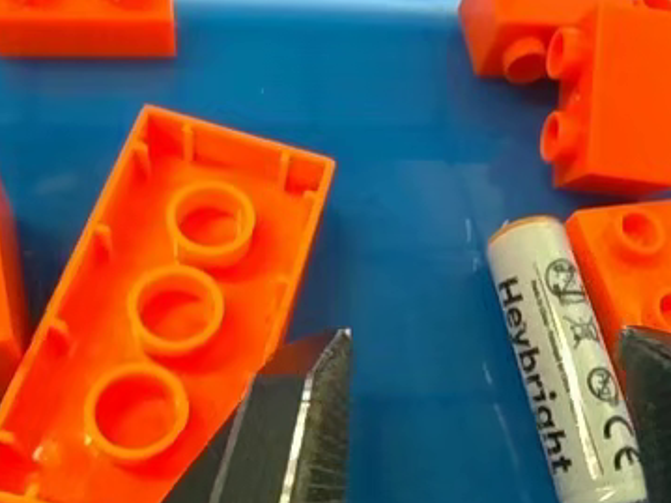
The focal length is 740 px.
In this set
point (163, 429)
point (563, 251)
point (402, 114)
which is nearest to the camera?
point (163, 429)

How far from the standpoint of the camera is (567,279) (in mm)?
119

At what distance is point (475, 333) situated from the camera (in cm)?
12.7

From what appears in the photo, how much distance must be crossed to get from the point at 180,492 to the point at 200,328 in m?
0.032

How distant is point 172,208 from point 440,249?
5.0cm

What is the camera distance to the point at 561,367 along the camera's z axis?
0.368 feet

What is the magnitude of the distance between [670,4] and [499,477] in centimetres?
10.3

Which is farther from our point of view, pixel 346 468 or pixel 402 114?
pixel 402 114

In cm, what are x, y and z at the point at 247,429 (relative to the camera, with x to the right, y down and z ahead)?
(-1.0, 2.1, 8.6)

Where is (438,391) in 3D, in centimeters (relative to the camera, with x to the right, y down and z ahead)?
(1.7, 2.3, 11.9)

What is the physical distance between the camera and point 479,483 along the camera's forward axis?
11.1 centimetres

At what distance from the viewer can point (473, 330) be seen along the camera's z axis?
0.127 m

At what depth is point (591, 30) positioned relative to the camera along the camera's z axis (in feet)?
0.459

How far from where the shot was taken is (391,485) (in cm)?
10.7

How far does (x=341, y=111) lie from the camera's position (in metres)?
0.151

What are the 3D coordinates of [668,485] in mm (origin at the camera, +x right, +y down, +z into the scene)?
(43, 30, 90)

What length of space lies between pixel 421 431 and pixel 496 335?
0.079 feet

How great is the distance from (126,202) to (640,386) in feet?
0.268

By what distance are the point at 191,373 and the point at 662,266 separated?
3.19 inches

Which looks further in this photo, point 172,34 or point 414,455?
point 172,34

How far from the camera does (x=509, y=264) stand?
0.123 metres

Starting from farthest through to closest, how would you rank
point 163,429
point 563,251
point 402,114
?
point 402,114 → point 563,251 → point 163,429

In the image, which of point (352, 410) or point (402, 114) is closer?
point (352, 410)
